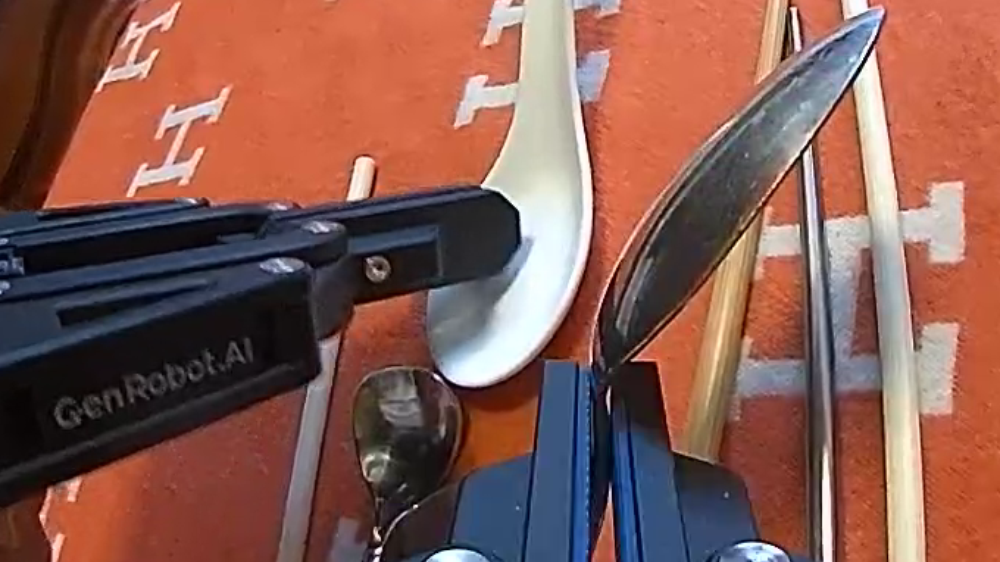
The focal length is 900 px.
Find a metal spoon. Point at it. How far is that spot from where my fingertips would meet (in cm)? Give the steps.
Where the fingertips would meet: at (597, 420), depth ~ 12.9 cm
Metal spoon: at (736, 178), depth ~ 12.2 cm
Ahead = object depth - fingertip depth = 12.2 - 12.9 = -0.7 cm
Right of the fingertips ~ 1.9 cm
Down from the fingertips ~ -3.6 cm
Straight-line distance = sqrt(ahead**2 + right**2 + down**2) = sqrt((-0.7)**2 + 1.9**2 + (-3.6)**2) = 4.1 cm
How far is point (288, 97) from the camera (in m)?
0.295
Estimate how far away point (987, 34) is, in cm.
17.0
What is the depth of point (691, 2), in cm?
21.8
